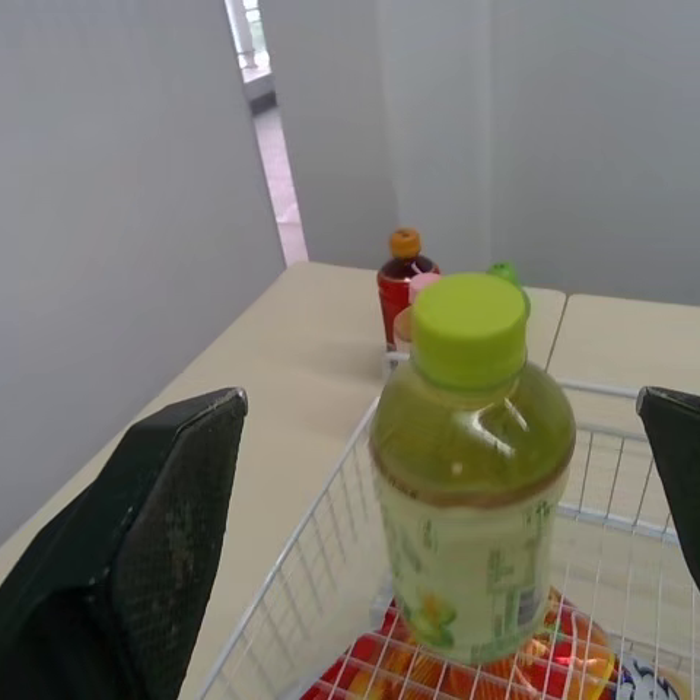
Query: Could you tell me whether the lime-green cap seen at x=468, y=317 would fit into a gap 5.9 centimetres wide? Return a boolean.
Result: true
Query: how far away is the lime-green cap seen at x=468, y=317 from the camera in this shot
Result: around 13 centimetres
